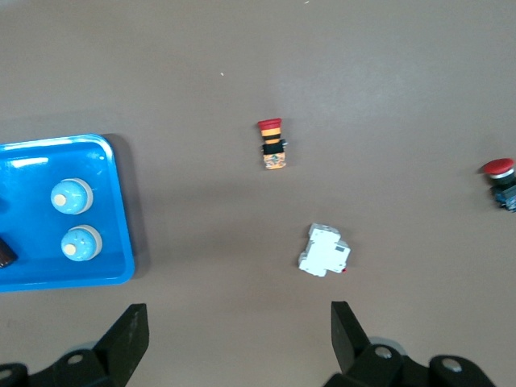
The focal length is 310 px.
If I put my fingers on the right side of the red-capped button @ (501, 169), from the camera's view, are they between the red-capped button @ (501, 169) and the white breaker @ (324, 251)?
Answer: no
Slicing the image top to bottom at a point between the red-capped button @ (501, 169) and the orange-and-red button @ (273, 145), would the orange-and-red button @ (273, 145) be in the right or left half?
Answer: left
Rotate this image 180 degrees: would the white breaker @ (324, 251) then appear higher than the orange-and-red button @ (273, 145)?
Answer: yes
